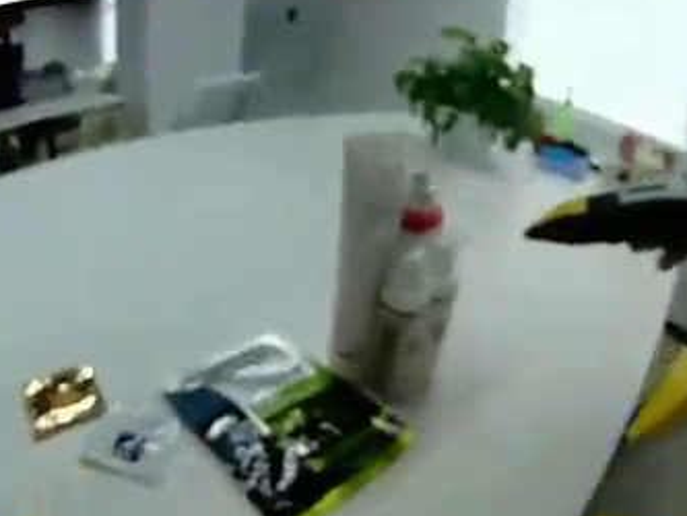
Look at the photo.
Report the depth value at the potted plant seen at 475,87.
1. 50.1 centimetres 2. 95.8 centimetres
2.
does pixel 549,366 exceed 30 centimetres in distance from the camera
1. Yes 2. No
1.
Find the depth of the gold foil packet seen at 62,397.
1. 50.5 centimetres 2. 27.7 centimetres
2.
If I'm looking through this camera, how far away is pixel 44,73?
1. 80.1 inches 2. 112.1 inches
2.
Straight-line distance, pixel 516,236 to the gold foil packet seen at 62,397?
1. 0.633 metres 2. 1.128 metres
1.
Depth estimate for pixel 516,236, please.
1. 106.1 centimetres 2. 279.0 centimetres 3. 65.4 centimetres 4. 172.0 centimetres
3.
